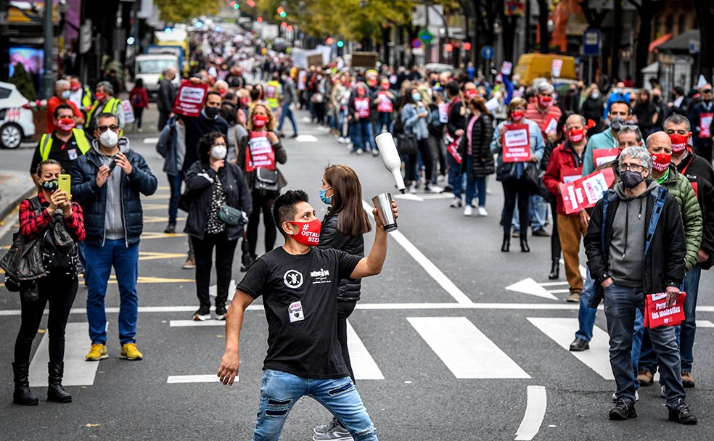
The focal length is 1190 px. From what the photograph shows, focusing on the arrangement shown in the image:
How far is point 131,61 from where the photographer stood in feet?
224

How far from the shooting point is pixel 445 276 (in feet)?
44.6

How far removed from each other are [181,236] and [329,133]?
67.2 ft

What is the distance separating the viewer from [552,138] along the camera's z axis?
13.3m

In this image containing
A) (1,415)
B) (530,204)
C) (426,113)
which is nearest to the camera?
(1,415)

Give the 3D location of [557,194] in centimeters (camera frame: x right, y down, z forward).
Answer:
(199, -26, 1183)

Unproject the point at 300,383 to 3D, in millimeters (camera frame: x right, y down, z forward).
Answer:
(-285, 815, 5965)

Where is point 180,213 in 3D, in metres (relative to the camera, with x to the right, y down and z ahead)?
(-2.79, -0.11, 18.80)

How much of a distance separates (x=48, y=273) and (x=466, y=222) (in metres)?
10.3

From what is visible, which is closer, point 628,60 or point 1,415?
point 1,415

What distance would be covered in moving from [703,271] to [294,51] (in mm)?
52365

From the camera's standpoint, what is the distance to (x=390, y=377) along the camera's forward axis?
909 centimetres

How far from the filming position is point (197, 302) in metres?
12.0

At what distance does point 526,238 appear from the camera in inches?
603

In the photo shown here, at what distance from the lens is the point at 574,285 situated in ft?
40.0

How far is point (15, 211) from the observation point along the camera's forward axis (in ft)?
62.2

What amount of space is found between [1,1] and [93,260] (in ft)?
86.3

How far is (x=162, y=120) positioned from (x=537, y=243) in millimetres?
11129

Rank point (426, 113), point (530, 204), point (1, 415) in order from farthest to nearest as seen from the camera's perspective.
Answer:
point (426, 113) → point (530, 204) → point (1, 415)

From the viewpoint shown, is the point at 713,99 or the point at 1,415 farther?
the point at 713,99

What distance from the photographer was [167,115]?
24328mm

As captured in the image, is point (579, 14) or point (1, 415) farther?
point (579, 14)

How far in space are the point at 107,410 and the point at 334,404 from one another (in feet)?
8.85
